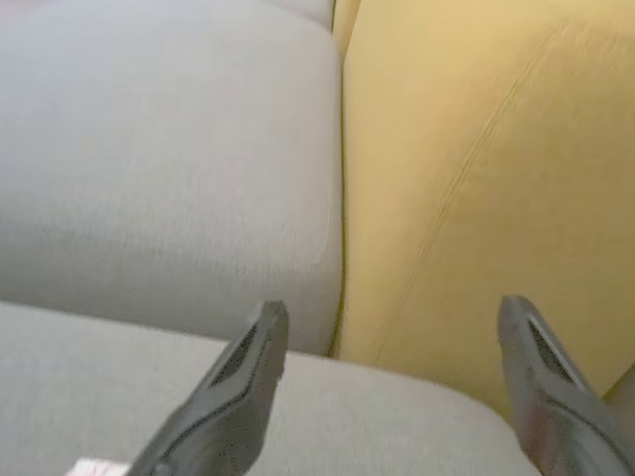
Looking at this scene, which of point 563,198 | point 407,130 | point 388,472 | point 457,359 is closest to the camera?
point 388,472

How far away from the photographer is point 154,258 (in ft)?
1.752

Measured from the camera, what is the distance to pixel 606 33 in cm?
37.2

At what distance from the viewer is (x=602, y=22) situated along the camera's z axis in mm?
375

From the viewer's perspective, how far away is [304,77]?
3.365 feet

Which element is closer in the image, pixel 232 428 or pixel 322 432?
pixel 232 428

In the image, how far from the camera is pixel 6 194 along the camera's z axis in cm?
53.0

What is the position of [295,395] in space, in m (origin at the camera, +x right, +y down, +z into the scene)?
(-0.016, 0.118, 0.386)

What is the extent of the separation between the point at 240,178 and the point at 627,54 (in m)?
0.425

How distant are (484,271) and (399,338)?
0.117 meters

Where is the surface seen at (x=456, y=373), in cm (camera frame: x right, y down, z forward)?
(14.1, 13.9, 51.4)

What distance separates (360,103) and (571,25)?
539 millimetres

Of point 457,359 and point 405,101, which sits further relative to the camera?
point 405,101

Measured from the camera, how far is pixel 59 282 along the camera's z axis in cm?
52.5

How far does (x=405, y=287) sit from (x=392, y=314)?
0.117ft

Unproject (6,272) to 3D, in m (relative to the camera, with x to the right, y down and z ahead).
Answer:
(-0.288, 0.034, 0.520)

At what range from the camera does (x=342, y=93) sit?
1172 millimetres

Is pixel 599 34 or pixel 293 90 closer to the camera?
pixel 599 34

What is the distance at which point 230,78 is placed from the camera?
864 millimetres

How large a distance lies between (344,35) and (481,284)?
122.6 centimetres

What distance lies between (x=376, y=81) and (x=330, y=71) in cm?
36.0

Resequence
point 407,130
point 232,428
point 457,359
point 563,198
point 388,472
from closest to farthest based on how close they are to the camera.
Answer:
1. point 232,428
2. point 388,472
3. point 563,198
4. point 457,359
5. point 407,130

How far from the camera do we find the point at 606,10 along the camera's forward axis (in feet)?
1.255
